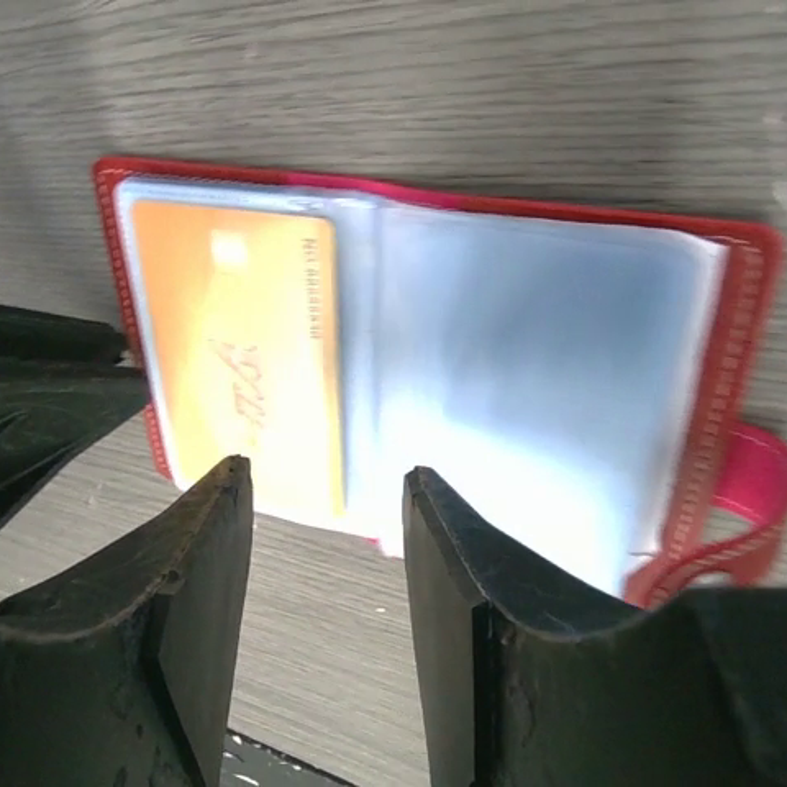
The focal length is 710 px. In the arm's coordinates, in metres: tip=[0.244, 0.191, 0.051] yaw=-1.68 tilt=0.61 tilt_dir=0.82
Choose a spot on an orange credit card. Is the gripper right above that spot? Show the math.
Orange credit card: pixel (236, 266)
Spot straight below the gripper: (382, 417)
Offset right in the image ≈ -0.039 m
Offset up in the image ≈ 0.031 m
Image right, in the arm's axes = (cos(yaw), sin(yaw)) = (cos(-1.68), sin(-1.68)) = (-0.109, -0.994)
Image up, in the arm's axes = (-sin(yaw), cos(yaw)) = (0.994, -0.109)
Move = offset right × image right + offset up × image up = -0.039 × (-0.109, -0.994) + 0.031 × (0.994, -0.109) = (0.035, 0.035) m
Target = tip + move = (0.244, 0.191) + (0.035, 0.035) = (0.279, 0.226) m
Distance to move = √(0.035² + 0.035²) = 0.049 m
Lined up (within 0.02 m)? 0.049 ≥ 0.02, so no
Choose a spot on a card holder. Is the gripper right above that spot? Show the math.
Card holder: pixel (381, 328)
Spot straight below the gripper: (382, 417)
Offset right in the image ≈ -0.002 m
Offset up in the image ≈ 0.023 m
Image right, in the arm's axes = (cos(yaw), sin(yaw)) = (cos(-1.68), sin(-1.68)) = (-0.109, -0.994)
Image up, in the arm's axes = (-sin(yaw), cos(yaw)) = (0.994, -0.109)
Move = offset right × image right + offset up × image up = -0.002 × (-0.109, -0.994) + 0.023 × (0.994, -0.109) = (0.023, -0.001) m
Target = tip + move = (0.244, 0.191) + (0.023, -0.001) = (0.267, 0.190) m
Distance to move = √(0.023² + (-0.001)²) = 0.023 m
Lined up (within 0.02 m)? 0.023 ≥ 0.02, so no
